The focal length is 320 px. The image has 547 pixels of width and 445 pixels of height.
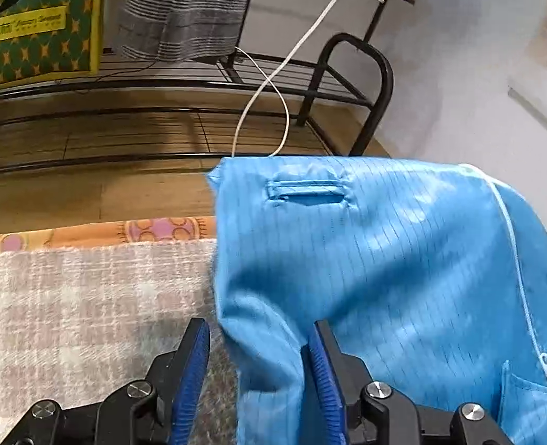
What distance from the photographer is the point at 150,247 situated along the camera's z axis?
0.201 m

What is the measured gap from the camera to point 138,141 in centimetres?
86.0

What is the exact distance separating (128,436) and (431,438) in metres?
0.075

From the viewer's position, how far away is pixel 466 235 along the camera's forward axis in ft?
0.538

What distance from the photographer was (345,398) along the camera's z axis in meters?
0.075

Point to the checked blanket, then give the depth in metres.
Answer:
[9,335], 0.128 metres

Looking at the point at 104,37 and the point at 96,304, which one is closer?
the point at 96,304

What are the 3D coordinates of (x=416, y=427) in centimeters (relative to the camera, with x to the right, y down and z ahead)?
(3.5, 4.8, 6.1)

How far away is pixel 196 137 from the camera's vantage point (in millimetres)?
940

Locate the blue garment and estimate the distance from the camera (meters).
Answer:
[387,293], 0.145 meters

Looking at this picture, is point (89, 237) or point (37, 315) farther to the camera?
point (89, 237)

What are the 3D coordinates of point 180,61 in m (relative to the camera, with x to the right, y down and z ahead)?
(-0.144, -0.262, 0.463)

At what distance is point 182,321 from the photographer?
173 mm

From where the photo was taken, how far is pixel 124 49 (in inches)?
16.42

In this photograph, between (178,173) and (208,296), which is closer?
(208,296)

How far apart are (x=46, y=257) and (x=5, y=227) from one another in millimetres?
593

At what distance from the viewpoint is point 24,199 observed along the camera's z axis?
0.610m

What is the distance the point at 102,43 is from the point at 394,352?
2.216 feet

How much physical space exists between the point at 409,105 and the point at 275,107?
19.92 inches
